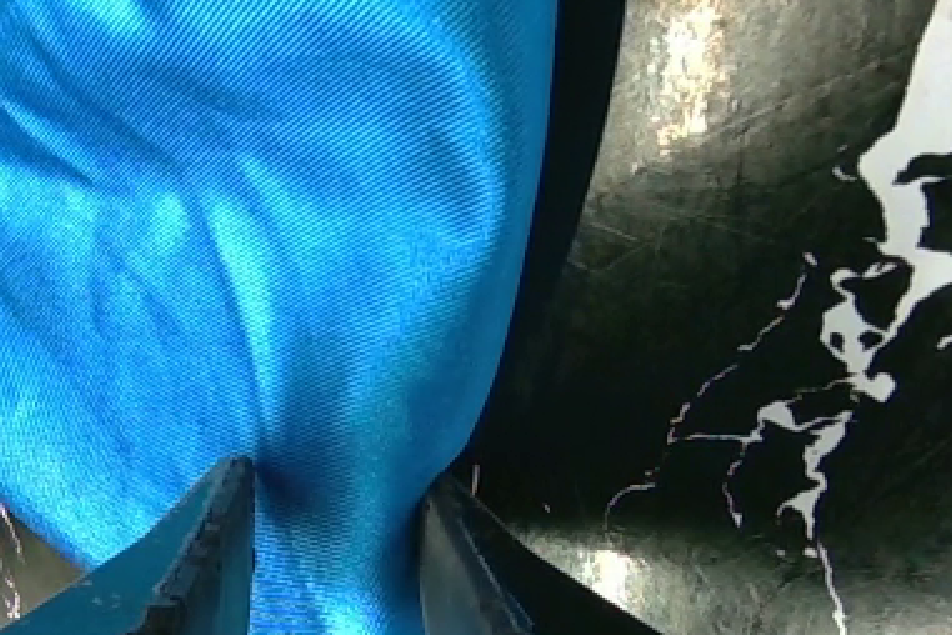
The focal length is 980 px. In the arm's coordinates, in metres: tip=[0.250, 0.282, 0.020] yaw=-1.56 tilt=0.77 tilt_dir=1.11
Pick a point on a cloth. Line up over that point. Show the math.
Cloth: pixel (126, 71)
Where the gripper would land: (328, 490)
Gap right in the picture ≈ -0.037 m
Gap up in the picture ≈ 0.057 m
Picture right, in the arm's axes = (cos(yaw), sin(yaw)) = (cos(-1.56), sin(-1.56)) = (0.011, -1.000)
Picture up, in the arm's axes = (-sin(yaw), cos(yaw)) = (1.000, 0.011)
Move = gap right * picture right + gap up * picture up = -0.037 * (0.011, -1.000) + 0.057 * (1.000, 0.011) = (0.057, 0.038) m
Goal = tip + move = (0.250, 0.282) + (0.057, 0.038) = (0.307, 0.320) m
Distance to move = sqrt(0.057^2 + 0.038^2) = 0.069 m
Lined up before the move (within 0.02 m)? 0.069 >= 0.02, so no
